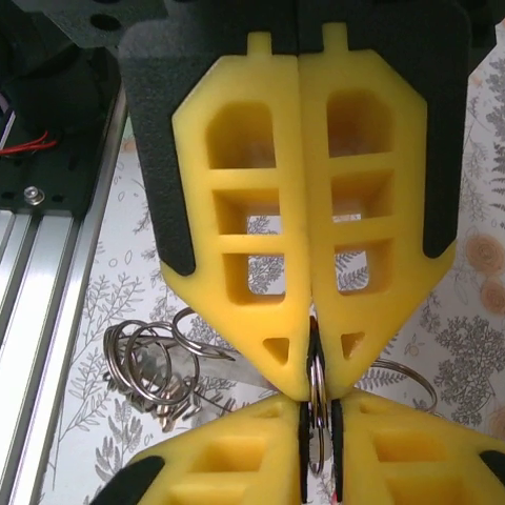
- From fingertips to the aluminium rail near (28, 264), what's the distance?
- The straight-line distance between the gripper tips and the aluminium rail near (28, 264) is 29.1 cm.
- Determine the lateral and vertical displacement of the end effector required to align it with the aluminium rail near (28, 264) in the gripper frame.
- The alignment correction needed for the aluminium rail near (28, 264) in the gripper frame is 20.7 cm left and 6.1 cm down.
